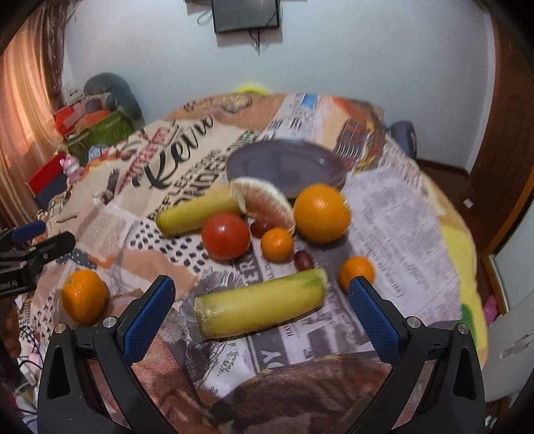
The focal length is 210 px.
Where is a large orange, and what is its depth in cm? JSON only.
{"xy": [321, 213], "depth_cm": 20.1}
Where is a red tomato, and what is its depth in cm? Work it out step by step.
Location: (225, 232)
Edge pixels: (220, 213), (230, 259)
Span in the image = √((230 - 220)² + (259 - 213)²) = 47 px
Real span ≈ 4.6 cm
Distance = focal length · real span / span in the image = 210 · 4.6 / 47 = 20.6 cm
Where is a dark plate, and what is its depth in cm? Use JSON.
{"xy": [293, 165], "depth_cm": 33.7}
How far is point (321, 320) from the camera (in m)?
0.162
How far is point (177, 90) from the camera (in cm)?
117.2
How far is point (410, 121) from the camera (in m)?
1.113
